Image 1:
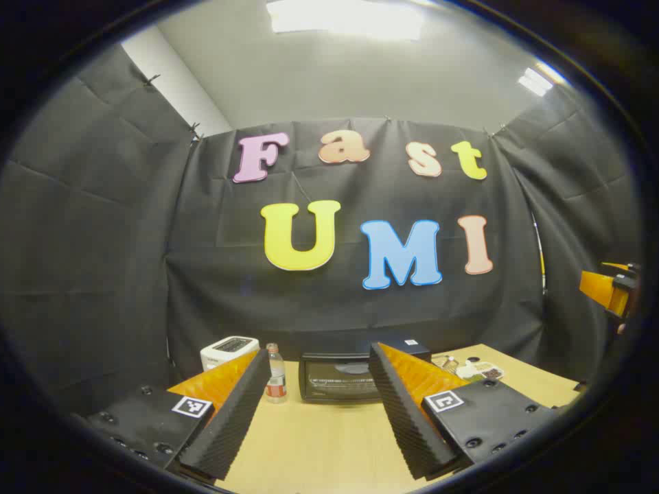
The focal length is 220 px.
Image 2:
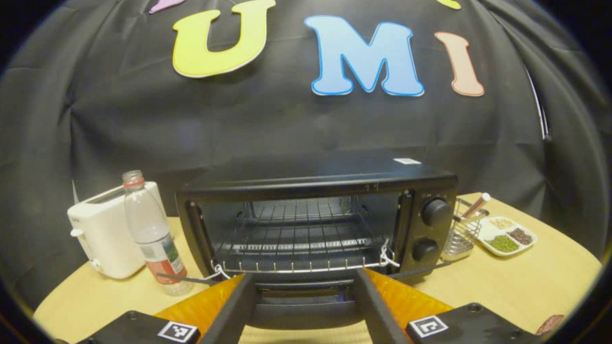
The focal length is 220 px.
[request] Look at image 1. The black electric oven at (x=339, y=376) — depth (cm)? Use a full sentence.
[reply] The black electric oven at (x=339, y=376) is at a depth of 50.4 cm.
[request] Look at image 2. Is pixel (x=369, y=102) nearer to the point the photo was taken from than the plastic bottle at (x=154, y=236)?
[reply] no
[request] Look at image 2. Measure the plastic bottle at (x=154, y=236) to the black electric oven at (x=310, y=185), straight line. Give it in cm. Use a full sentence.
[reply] The distance of the plastic bottle at (x=154, y=236) from the black electric oven at (x=310, y=185) is about 23.9 cm.
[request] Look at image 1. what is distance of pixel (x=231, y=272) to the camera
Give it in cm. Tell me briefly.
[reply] Pixel (x=231, y=272) appears at a camera distance of 89.0 cm.
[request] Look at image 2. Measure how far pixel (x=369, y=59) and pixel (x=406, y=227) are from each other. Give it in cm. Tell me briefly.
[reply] Pixel (x=369, y=59) and pixel (x=406, y=227) are 55.6 cm apart.
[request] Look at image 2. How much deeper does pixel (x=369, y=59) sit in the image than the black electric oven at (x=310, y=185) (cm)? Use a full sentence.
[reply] Seen from the camera, pixel (x=369, y=59) lies further off than the black electric oven at (x=310, y=185) by about 32.3 cm.
